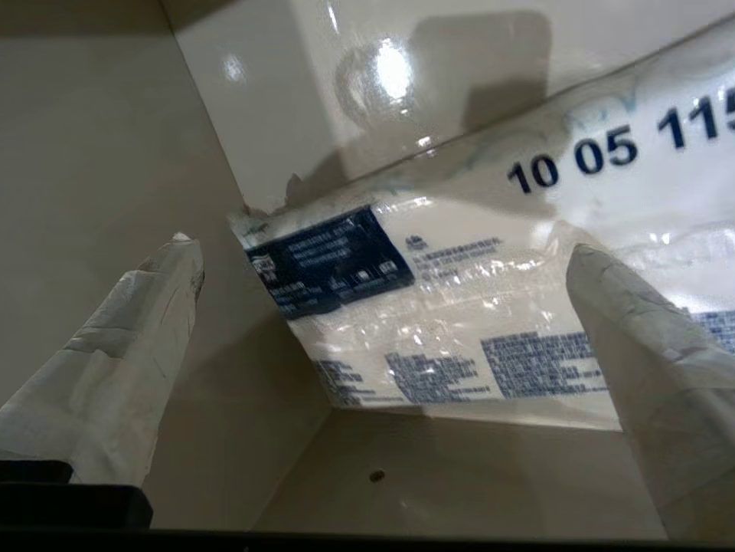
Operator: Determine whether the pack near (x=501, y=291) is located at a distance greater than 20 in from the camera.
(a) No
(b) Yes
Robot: a
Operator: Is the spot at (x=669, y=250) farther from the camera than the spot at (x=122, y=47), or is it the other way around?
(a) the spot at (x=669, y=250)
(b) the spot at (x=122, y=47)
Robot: b
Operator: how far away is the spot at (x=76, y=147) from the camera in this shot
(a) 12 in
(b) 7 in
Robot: b
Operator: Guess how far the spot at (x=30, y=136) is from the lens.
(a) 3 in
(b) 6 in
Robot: b
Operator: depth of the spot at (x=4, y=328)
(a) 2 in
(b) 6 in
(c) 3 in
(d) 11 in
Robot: b
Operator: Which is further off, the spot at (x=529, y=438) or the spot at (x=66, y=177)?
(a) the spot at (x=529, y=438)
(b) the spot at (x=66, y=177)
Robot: a
